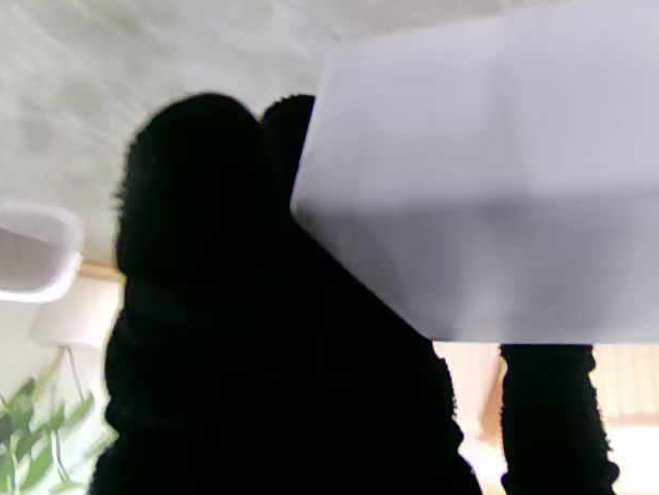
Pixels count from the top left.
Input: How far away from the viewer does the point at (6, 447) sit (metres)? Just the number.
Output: 0.533
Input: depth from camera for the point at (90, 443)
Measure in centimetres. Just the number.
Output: 51.2
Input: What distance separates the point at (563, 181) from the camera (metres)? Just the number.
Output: 0.071
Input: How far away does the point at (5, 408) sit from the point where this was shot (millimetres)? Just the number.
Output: 551
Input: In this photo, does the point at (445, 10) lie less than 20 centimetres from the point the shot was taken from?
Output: yes
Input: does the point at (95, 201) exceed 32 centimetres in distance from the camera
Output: yes
